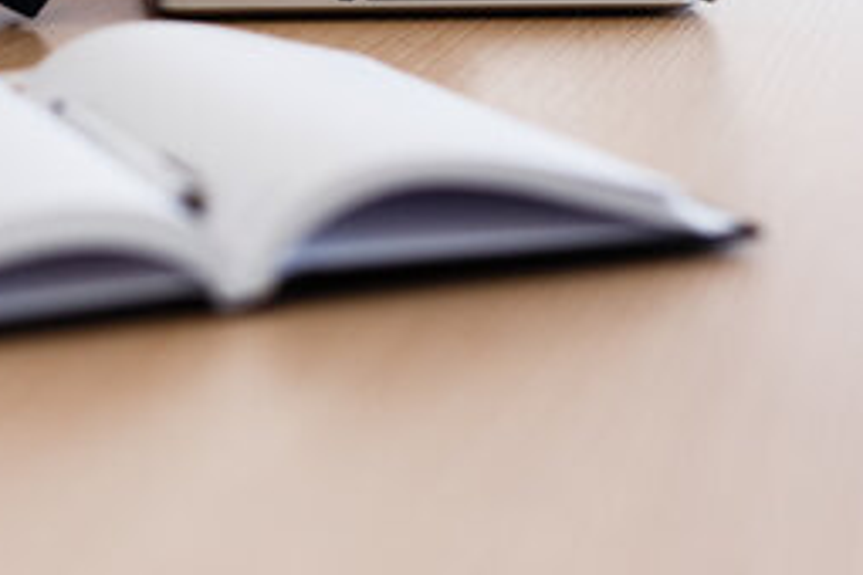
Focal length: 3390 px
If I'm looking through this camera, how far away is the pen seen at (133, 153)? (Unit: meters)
0.869 meters, roughly.
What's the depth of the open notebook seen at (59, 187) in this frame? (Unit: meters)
About 0.796 meters from the camera.
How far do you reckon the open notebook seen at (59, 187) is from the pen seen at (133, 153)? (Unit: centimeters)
It's about 7.5 centimeters.
